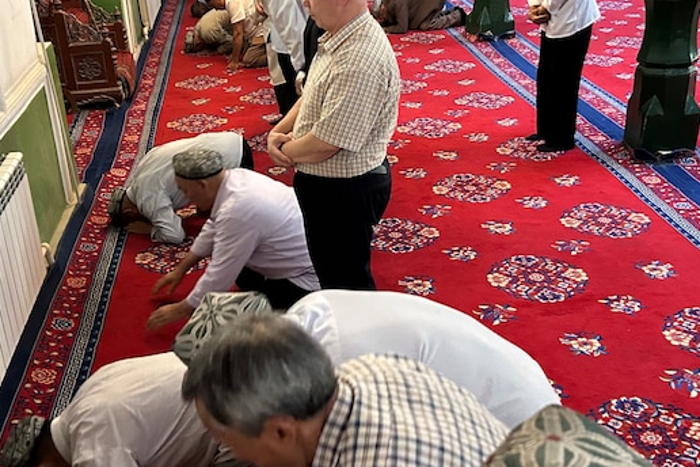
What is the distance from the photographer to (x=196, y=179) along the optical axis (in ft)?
10.8

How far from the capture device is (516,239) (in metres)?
4.41

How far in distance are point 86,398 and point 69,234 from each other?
256 centimetres

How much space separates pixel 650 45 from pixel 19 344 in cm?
394

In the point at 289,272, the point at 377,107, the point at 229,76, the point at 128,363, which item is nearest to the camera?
the point at 128,363

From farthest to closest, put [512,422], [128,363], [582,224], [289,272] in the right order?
[582,224]
[289,272]
[128,363]
[512,422]

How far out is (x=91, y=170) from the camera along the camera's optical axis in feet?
18.5

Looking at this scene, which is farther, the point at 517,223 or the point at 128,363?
the point at 517,223

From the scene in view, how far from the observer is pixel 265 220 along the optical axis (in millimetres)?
3373

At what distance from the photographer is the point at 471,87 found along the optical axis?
709cm

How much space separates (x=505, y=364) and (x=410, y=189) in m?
3.08

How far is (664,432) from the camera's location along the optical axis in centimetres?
294

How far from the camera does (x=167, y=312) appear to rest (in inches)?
136

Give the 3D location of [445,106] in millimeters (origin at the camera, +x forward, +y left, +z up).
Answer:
(6640, -719, 953)

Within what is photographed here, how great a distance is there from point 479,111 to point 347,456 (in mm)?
5336

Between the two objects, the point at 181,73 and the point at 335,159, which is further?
the point at 181,73

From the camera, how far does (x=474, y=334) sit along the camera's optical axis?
209cm

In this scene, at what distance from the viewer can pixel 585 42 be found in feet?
17.1

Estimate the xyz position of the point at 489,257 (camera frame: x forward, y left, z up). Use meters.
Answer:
(4.24, -0.67, -0.12)

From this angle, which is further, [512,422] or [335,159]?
[335,159]

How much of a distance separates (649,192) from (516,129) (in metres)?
1.34

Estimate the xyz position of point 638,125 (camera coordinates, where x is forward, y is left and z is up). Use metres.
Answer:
(5.36, -1.74, 0.65)

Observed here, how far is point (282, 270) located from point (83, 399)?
55.1 inches
